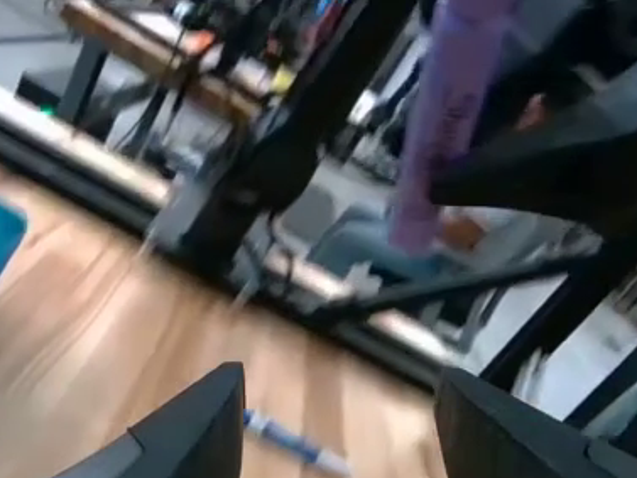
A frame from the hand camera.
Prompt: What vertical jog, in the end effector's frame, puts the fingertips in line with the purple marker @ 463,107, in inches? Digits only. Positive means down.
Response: -2.1

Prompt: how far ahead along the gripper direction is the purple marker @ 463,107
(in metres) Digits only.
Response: 0.054

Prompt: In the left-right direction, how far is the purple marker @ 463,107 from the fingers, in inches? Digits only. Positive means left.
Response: -1.2

